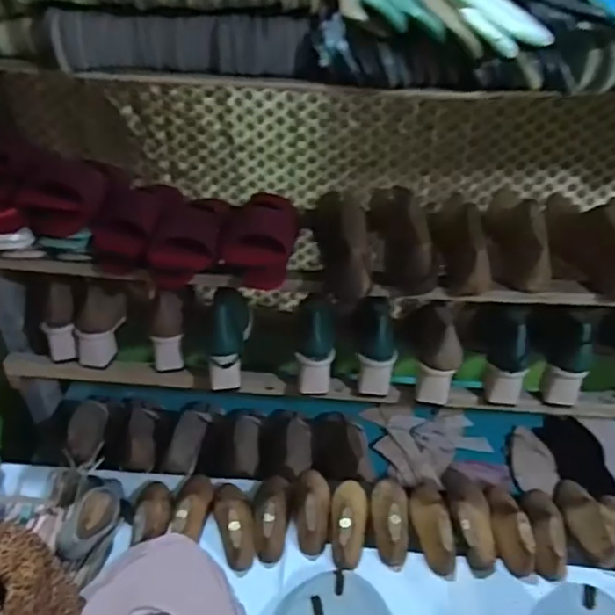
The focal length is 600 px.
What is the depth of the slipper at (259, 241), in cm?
83.9
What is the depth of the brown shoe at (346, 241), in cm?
83.7
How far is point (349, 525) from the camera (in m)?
0.805
